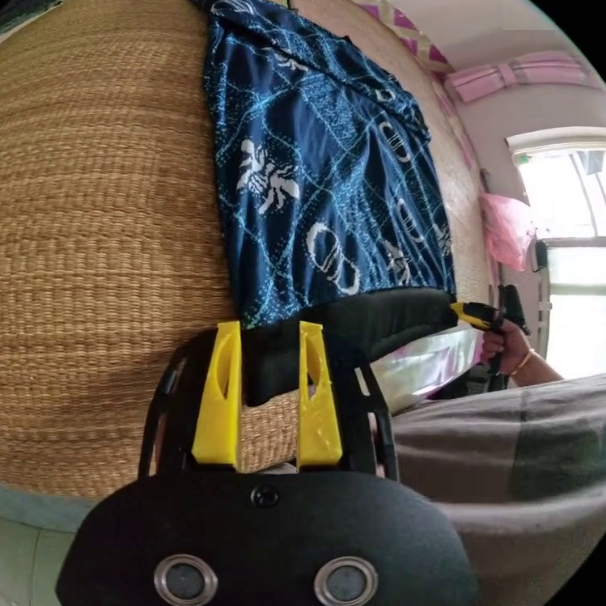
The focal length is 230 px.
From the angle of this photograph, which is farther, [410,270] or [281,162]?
[410,270]

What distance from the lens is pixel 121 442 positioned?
123mm

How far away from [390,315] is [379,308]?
1.34 inches

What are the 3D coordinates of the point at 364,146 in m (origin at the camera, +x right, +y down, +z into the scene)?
(0.109, -0.260, 0.331)

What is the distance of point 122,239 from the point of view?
0.463 feet

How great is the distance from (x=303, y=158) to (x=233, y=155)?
0.093 meters

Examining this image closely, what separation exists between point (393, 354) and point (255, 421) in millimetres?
266

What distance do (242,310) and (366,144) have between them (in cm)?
35.2

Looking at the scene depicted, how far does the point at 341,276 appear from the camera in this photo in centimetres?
26.4

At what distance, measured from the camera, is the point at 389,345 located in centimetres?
33.5

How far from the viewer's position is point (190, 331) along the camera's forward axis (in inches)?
6.77

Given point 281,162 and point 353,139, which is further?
point 353,139

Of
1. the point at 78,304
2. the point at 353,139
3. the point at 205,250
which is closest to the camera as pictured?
the point at 78,304

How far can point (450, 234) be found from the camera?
510 millimetres

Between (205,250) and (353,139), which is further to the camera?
(353,139)

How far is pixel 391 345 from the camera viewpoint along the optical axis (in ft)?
1.109

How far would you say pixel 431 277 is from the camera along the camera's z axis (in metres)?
0.437

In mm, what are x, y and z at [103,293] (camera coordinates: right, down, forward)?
(-149, -11, 131)

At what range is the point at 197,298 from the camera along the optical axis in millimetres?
178

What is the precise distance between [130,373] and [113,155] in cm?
18.9

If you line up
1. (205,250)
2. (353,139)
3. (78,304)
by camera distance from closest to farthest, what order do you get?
(78,304), (205,250), (353,139)

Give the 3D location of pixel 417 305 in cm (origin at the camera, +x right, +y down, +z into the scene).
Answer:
(20.5, 0.2, 38.7)

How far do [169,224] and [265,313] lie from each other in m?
0.115
